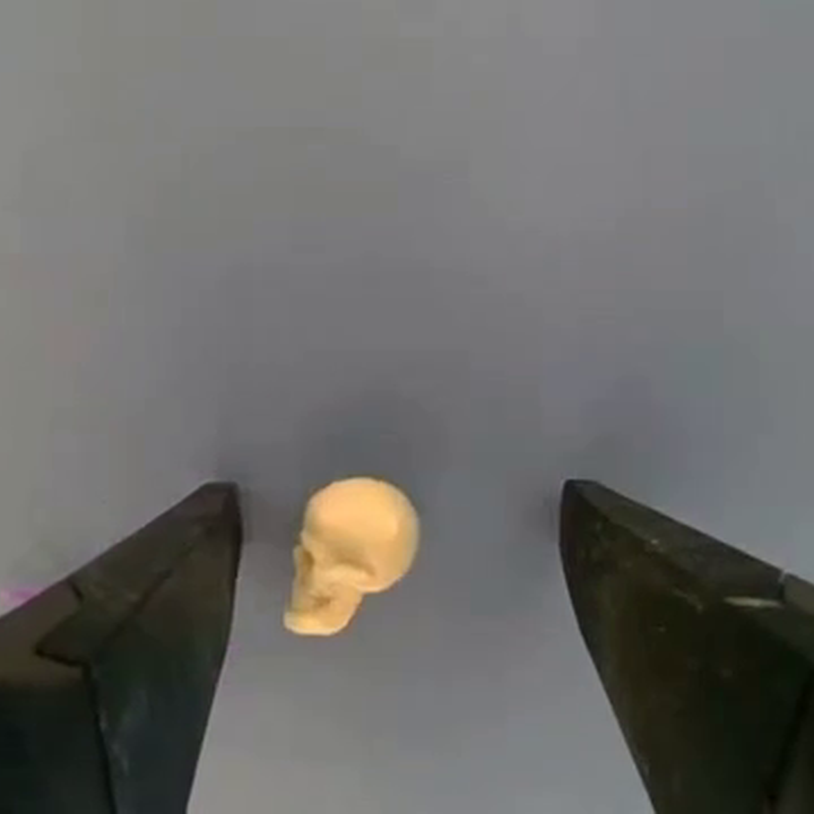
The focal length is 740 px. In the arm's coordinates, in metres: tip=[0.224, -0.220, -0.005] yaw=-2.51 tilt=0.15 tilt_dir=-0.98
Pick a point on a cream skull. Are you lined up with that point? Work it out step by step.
Cream skull: at (362, 527)
Going straight down, the gripper lands at: (394, 529)
Gap right in the picture ~ -0.005 m
Gap up in the picture ~ 0.005 m
Picture right, in the arm's axes = (cos(yaw), sin(yaw)) = (cos(-2.51), sin(-2.51)) = (-0.807, -0.590)
Picture up, in the arm's axes = (-sin(yaw), cos(yaw)) = (0.590, -0.807)
Move = gap right * picture right + gap up * picture up = -0.005 * (-0.807, -0.590) + 0.005 * (0.590, -0.807) = (0.007, -0.001) m
Goal = tip + move = (0.224, -0.220) + (0.007, -0.001) = (0.231, -0.221) m
Length of the move = sqrt(0.007**2 + (-0.001)**2) = 0.007 m
Lined up (within 0.02 m)? 0.007 < 0.02, so yes
